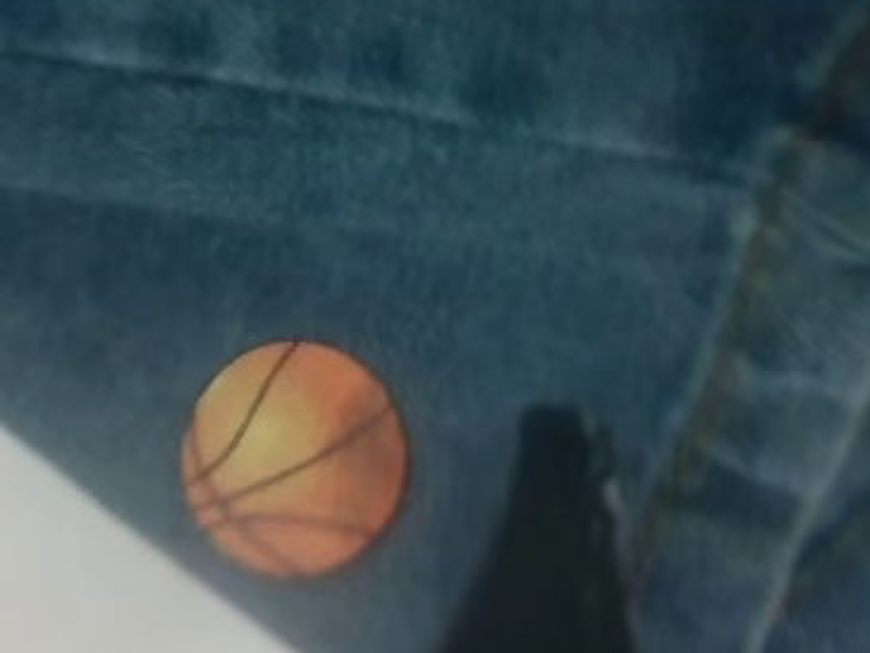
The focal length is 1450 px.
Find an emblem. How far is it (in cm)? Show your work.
Location: (295, 455)
Opposite edges: (213, 540), (377, 376)
Apparent size = √((377 - 213)² + (540 - 376)²) = 232 px
Physical size ≈ 3.6 cm
Distance = focal length × physical size / apparent size = 1450 × 3.6 / 232 = 22.5 cm
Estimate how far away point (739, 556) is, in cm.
20.7
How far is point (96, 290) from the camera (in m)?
0.217
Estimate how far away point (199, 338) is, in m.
0.217
